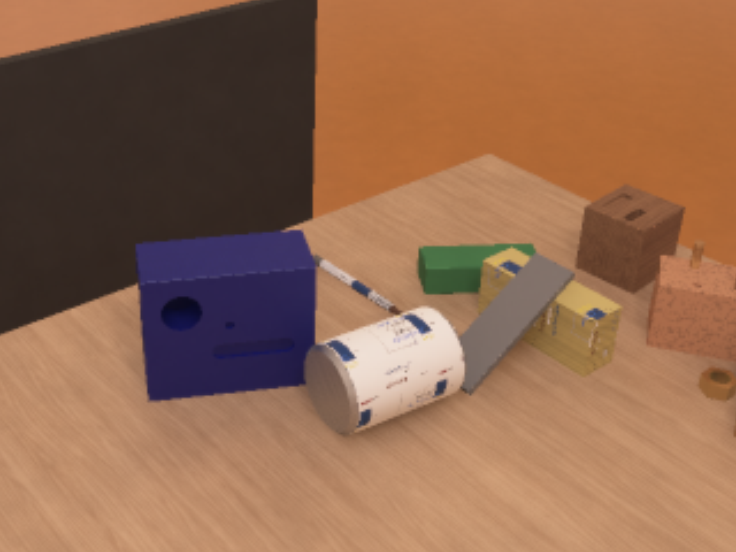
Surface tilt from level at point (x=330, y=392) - 90°
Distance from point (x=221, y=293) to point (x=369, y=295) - 21.1 cm
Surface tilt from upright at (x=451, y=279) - 2°
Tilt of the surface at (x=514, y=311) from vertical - 59°
